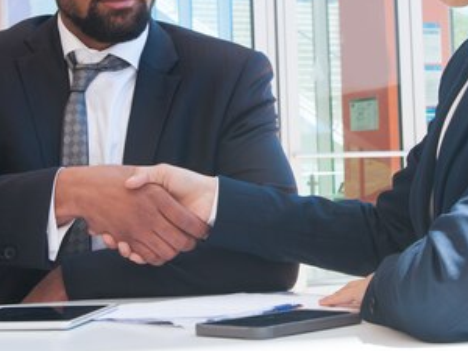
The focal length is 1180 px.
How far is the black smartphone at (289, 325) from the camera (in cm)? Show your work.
Opposite edges: (197, 336), (357, 313)
Real span across the line of sight: about 18.4 cm
Span in pixels = sqrt((357 - 197)^2 + (336 - 313)^2) = 162 px
Depth = focal length * real span / span in pixels = 1180 * 18.4 / 162 = 134.0 cm
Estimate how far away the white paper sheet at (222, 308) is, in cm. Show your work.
Opposite edges: (98, 320), (315, 303)
Real span across the line of sight: about 30.1 cm
Span in pixels = sqrt((315 - 98)^2 + (320 - 303)^2) = 218 px
Depth = focal length * real span / span in pixels = 1180 * 30.1 / 218 = 162.9 cm
